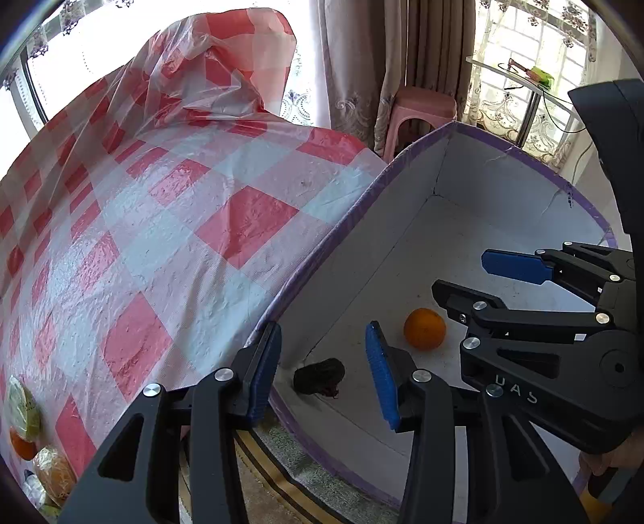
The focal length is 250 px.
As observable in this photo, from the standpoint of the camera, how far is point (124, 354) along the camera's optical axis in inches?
4.40

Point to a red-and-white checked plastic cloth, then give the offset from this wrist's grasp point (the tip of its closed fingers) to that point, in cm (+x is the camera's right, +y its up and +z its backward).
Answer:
[169, 242], offset (-11.2, 5.3, -2.5)

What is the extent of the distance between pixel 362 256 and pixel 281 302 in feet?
0.307

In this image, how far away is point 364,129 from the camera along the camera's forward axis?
0.972 m

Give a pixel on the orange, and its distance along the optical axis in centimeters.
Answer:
(424, 329), 18.7 centimeters

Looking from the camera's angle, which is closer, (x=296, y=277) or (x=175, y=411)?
(x=175, y=411)

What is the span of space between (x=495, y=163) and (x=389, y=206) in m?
0.163

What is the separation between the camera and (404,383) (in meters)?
0.074

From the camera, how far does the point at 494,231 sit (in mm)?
272

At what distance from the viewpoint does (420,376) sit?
74 mm

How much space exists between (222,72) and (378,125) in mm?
909

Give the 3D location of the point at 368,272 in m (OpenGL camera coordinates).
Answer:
(0.043, -0.005, -0.236)

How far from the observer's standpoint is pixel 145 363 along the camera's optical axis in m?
0.109

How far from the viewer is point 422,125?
1201 millimetres

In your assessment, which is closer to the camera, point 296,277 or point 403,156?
point 296,277

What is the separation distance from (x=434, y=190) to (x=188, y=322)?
317 mm

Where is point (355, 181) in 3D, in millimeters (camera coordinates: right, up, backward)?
(23, 62, -171)

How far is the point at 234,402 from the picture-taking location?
2.64 inches

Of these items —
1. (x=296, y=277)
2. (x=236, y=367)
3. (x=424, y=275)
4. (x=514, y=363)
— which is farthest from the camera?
(x=424, y=275)
